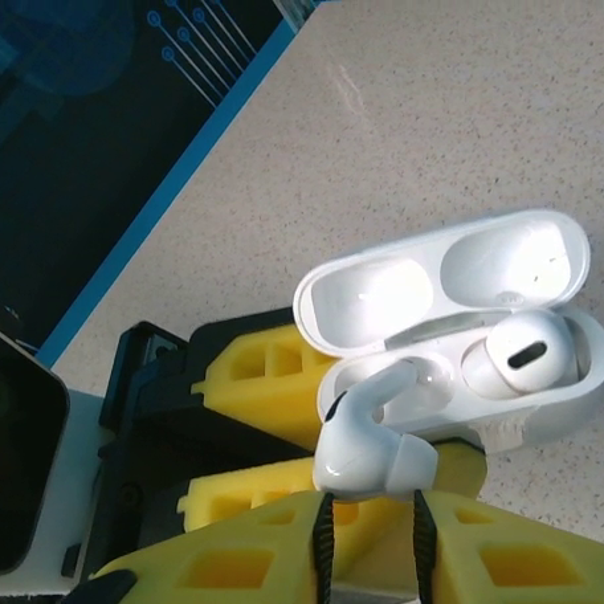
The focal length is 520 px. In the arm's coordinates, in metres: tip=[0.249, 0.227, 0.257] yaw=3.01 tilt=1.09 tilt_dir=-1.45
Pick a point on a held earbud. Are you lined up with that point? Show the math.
Held earbud: at (370, 452)
Where the gripper would land, going straight down: (399, 528)
Offset right in the picture ≈ 0.002 m
Offset up in the picture ≈ 0.009 m
Picture right, in the arm's axes = (cos(yaw), sin(yaw)) = (cos(3.01), sin(3.01)) = (-0.991, 0.131)
Picture up, in the arm's axes = (-sin(yaw), cos(yaw)) = (-0.131, -0.991)
Move = offset right × picture right + offset up × picture up = 0.002 × (-0.991, 0.131) + 0.009 × (-0.131, -0.991) = (-0.003, -0.009) m
New position = tip + move = (0.249, 0.227) + (-0.003, -0.009) = (0.246, 0.218) m
Distance to move = √((-0.003)² + (-0.009)²) = 0.009 m
Lined up (within 0.02 m)? 0.009 < 0.02, so yes
